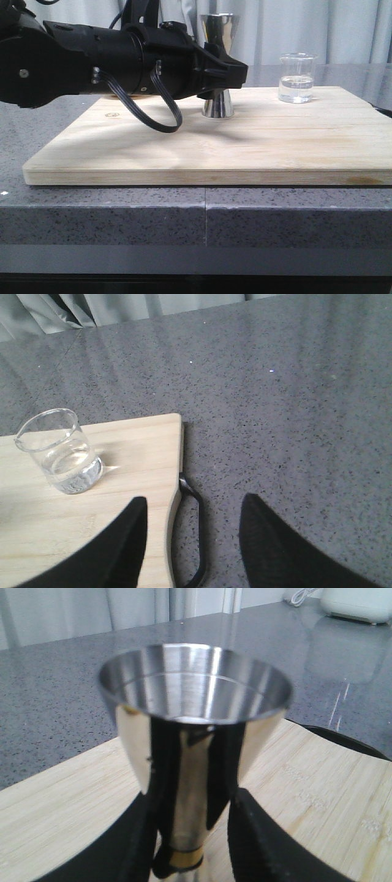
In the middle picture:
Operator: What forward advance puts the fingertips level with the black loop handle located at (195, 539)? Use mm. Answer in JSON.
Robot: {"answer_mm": 89}
